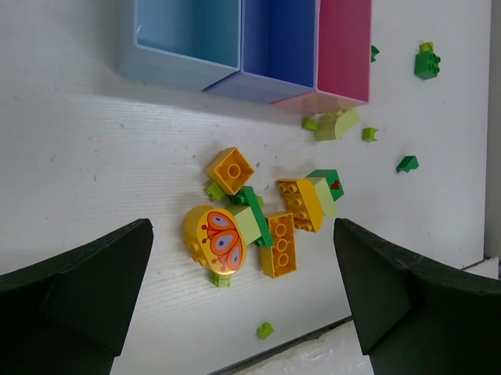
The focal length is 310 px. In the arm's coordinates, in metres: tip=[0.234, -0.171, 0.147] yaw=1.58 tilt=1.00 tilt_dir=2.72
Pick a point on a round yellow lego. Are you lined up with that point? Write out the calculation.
Round yellow lego: pixel (213, 236)
Spot straight below the gripper: (160, 208)
Offset right in the image ≈ 0.037 m
Offset up in the image ≈ -0.023 m
Image right, in the arm's axes = (cos(yaw), sin(yaw)) = (cos(1.58), sin(1.58)) = (-0.009, 1.000)
Image up, in the arm's axes = (-sin(yaw), cos(yaw)) = (-1.000, -0.009)
Move = offset right × image right + offset up × image up = 0.037 × (-0.009, 1.000) + (-0.023) × (-1.000, -0.009) = (0.023, 0.037) m
Target = tip + move = (0.234, -0.171) + (0.023, 0.037) = (0.257, -0.134) m
Distance to move = √(0.023² + 0.037²) = 0.044 m
Lined up (within 0.02 m)? 0.044 ≥ 0.02, so no
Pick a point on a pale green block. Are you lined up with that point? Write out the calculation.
Pale green block: pixel (243, 212)
Spot straight below the gripper: (160, 208)
Offset right in the image ≈ 0.066 m
Offset up in the image ≈ -0.005 m
Image right, in the arm's axes = (cos(yaw), sin(yaw)) = (cos(1.58), sin(1.58)) = (-0.009, 1.000)
Image up, in the arm's axes = (-sin(yaw), cos(yaw)) = (-1.000, -0.009)
Move = offset right × image right + offset up × image up = 0.066 × (-0.009, 1.000) + (-0.005) × (-1.000, -0.009) = (0.004, 0.066) m
Target = tip + move = (0.234, -0.171) + (0.004, 0.066) = (0.238, -0.105) m
Distance to move = √(0.004² + 0.066²) = 0.066 m
Lined up (within 0.02 m)? 0.066 ≥ 0.02, so no
